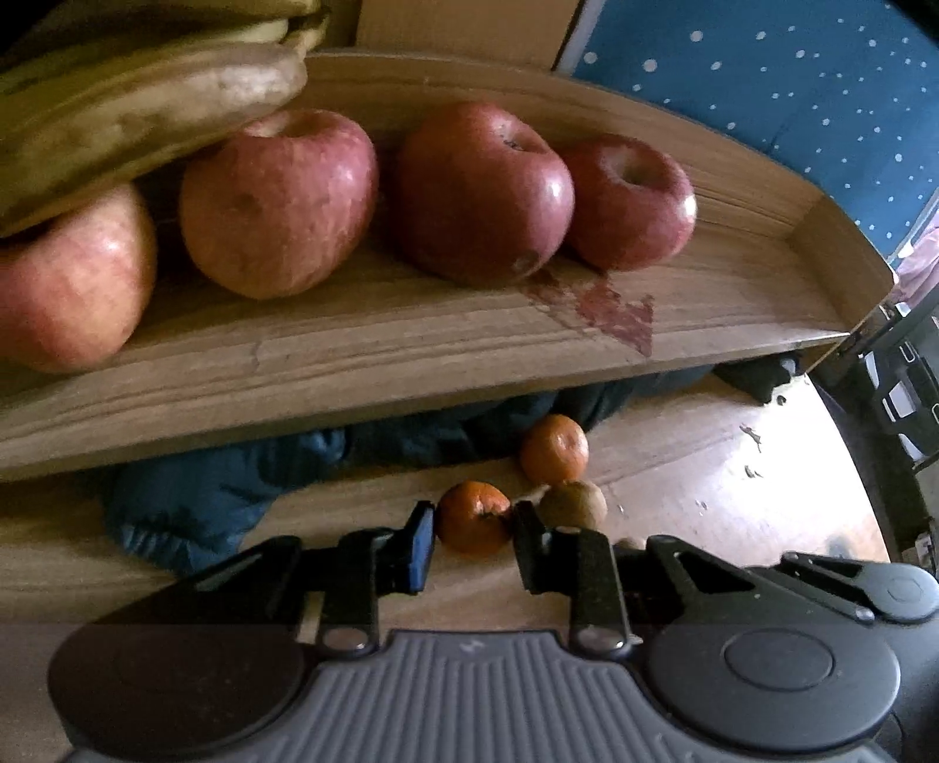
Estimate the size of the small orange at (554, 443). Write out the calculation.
Actual span ≈ 3.1 cm
Edges: (554, 414), (554, 485)
Span in pixels = 485 − 414 = 71 px
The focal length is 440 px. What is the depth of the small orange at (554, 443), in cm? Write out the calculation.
Distance = focal length × actual span / span in pixels = 440 × 3.1 / 71 = 19.2 cm
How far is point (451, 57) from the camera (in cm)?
13.0
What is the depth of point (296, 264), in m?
0.11
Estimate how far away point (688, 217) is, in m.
0.15
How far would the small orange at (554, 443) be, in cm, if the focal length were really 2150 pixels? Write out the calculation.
Distance = focal length × actual span / span in pixels = 2150 × 3.1 / 71 = 93.9 cm
